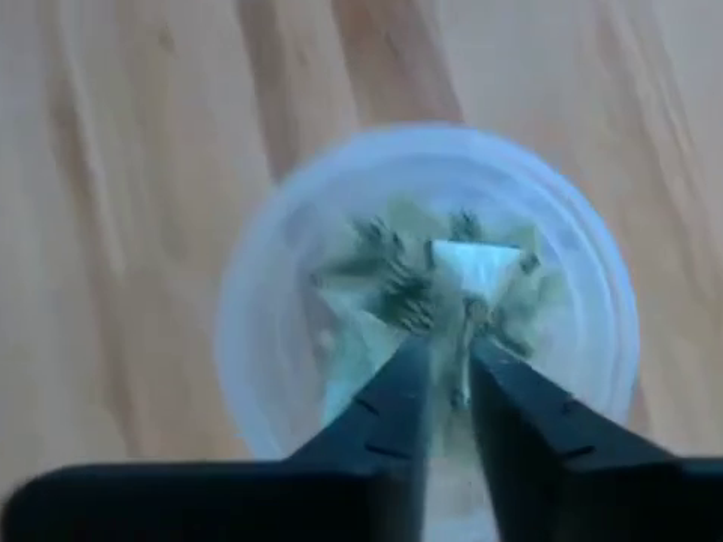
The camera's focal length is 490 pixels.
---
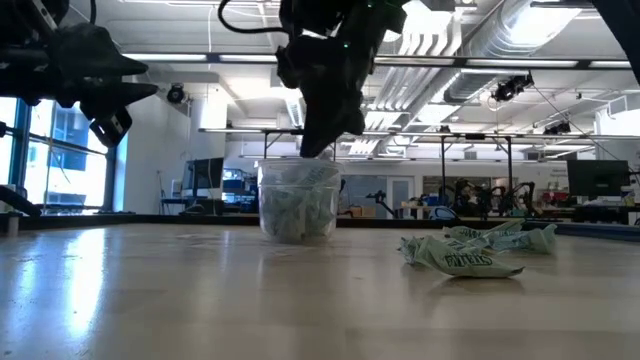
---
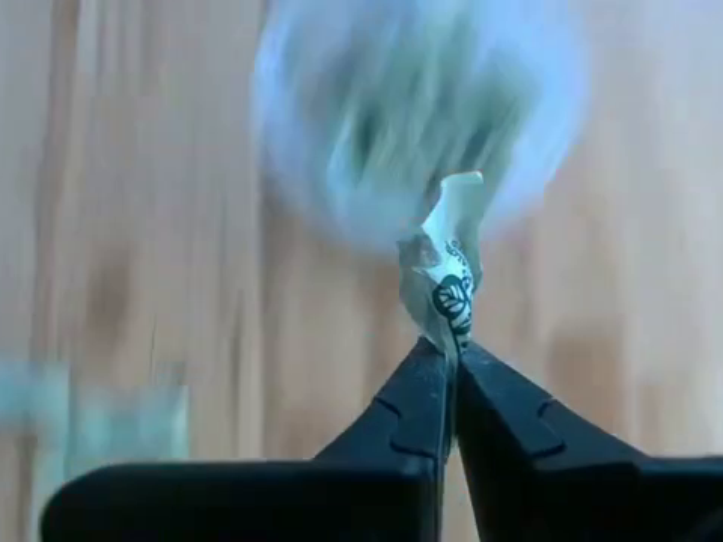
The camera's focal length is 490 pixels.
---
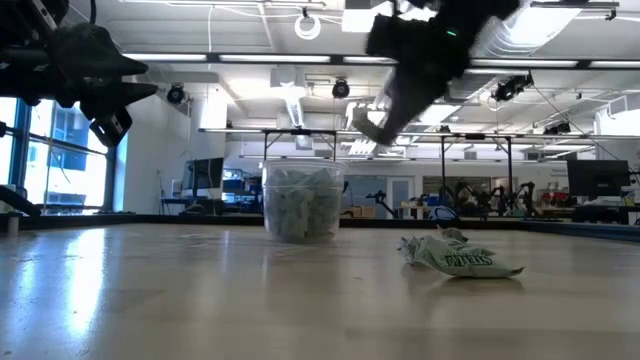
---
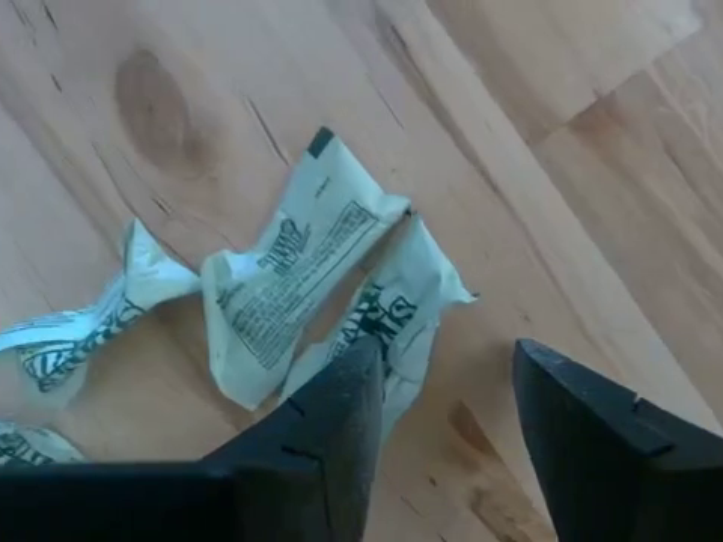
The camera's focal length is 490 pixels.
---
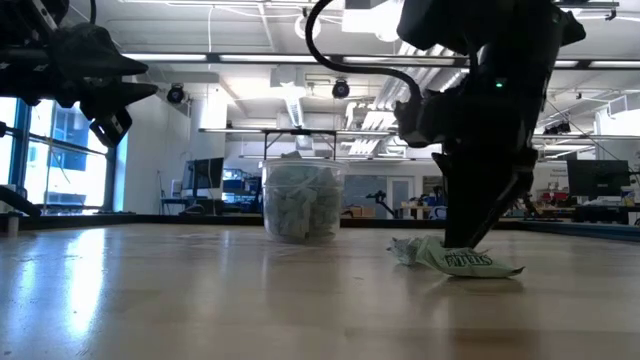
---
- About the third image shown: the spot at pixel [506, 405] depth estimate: 71mm
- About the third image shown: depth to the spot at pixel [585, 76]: 251mm
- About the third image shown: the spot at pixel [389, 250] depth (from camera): 226mm
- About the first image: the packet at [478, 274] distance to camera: 130mm
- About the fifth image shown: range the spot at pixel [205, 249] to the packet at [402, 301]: 51mm
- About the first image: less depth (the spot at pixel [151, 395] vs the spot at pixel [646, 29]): the spot at pixel [646, 29]
